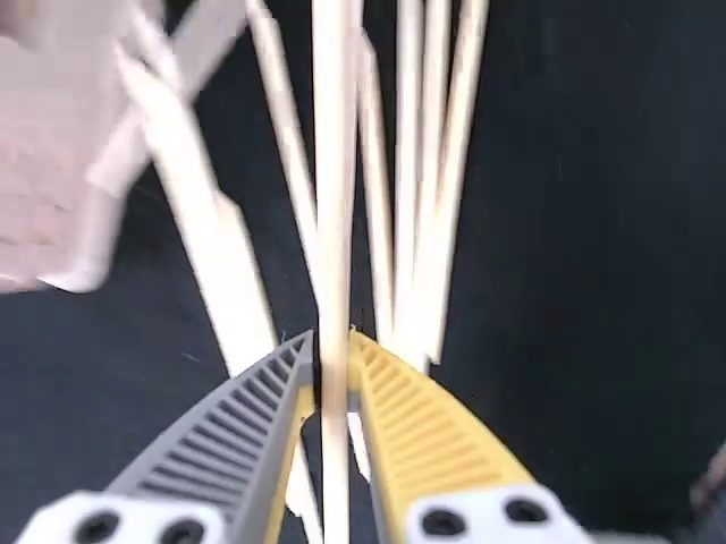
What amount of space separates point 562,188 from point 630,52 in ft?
0.180

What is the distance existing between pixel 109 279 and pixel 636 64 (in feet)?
0.804

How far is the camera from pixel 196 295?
0.240m

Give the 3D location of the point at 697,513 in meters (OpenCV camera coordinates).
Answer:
(0.132, 0.095, 0.195)

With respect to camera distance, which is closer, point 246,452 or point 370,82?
point 246,452

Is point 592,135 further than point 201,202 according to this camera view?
No

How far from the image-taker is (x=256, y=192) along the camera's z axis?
231 millimetres

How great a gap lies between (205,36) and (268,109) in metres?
0.043

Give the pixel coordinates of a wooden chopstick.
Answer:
[331, 170]

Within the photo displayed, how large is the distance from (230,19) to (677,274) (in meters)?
0.210

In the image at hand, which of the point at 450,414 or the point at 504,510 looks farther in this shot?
the point at 450,414

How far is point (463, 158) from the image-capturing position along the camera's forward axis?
20.9 centimetres

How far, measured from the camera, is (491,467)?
0.084 m

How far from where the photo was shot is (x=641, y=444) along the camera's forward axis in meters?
0.199

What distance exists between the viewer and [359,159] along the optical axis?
0.718 feet

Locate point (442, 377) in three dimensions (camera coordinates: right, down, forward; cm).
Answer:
(3.9, 4.7, 21.6)

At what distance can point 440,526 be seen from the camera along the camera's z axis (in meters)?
0.075

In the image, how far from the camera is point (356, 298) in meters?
0.223
